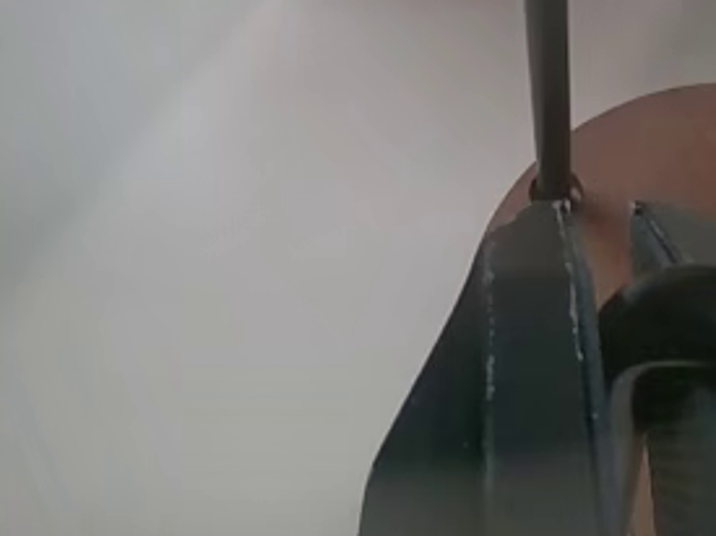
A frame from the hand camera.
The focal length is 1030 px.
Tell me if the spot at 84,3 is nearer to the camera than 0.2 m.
no
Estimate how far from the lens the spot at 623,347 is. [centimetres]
7.0 cm
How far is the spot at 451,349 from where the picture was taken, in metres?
0.074 m
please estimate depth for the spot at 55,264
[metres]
0.260 m
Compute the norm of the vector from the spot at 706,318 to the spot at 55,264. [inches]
8.5 in
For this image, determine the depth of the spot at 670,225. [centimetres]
8.3 cm
